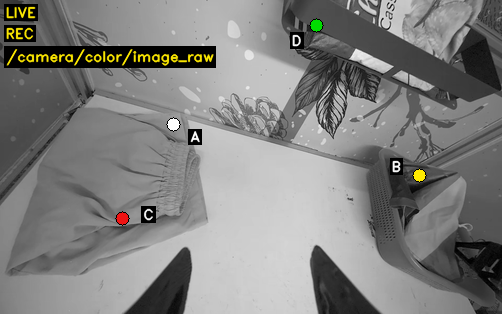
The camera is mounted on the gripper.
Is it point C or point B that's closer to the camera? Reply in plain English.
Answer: In the comparison between point C and point B, the closer to the camera is point C.
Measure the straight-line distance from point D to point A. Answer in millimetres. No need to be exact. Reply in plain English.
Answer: The estimated distance from point A to point D is 372 mm.
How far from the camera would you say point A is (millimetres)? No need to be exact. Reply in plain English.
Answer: The distance between the camera and point A comes out to 455 mm.
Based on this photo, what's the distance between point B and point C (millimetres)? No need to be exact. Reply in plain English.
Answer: A straight line from point B to point C would be 729 mm long.
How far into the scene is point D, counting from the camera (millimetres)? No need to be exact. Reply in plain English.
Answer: In this image, the depth of point D is roughly 241 mm.
